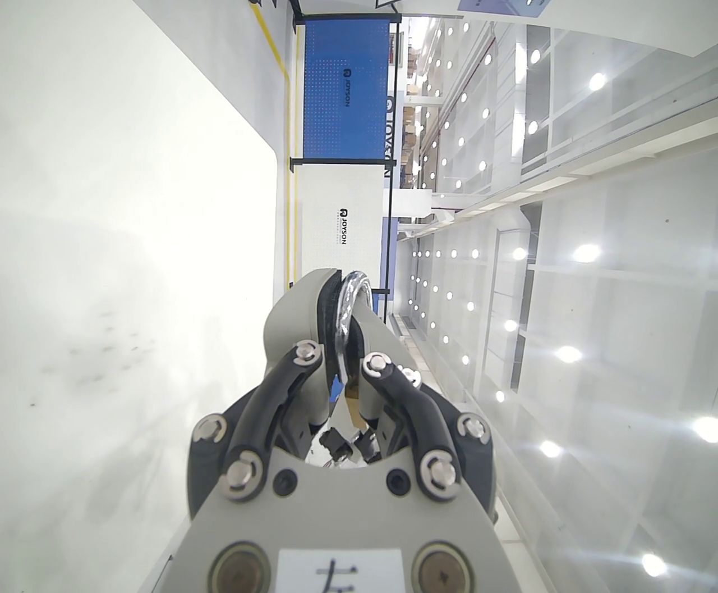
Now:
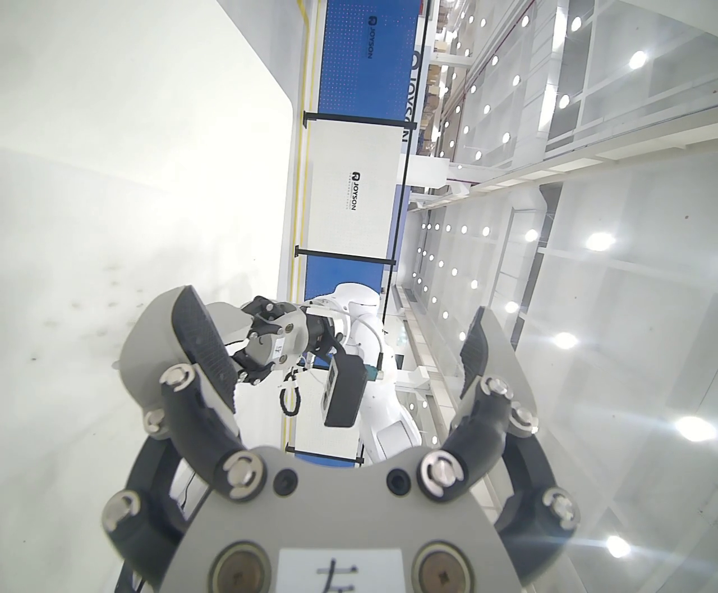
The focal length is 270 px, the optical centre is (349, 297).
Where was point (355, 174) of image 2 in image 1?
[343, 210]
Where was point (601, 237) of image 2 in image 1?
[587, 249]
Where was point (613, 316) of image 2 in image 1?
[612, 324]
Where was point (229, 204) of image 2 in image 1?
[219, 248]
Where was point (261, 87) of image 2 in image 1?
[245, 142]
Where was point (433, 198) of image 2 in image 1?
[420, 227]
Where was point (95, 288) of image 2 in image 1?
[91, 335]
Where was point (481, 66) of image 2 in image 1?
[452, 104]
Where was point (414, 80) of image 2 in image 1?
[390, 121]
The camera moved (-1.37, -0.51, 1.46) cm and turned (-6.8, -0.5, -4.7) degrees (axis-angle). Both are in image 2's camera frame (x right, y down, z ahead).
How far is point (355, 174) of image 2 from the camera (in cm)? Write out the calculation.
Same point in image 1: (343, 210)
Lens distortion: small
Without the rotation = (343, 210) rotated by (6.8, 0.5, 4.7) degrees = (354, 173)
Parallax in x = 354 - 355 = -1 px, too small to triangulate
Depth: about 276.9 cm
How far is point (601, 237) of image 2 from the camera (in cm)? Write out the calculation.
Same point in image 1: (587, 249)
Lens distortion: too large to triangulate
Depth: about 494.2 cm
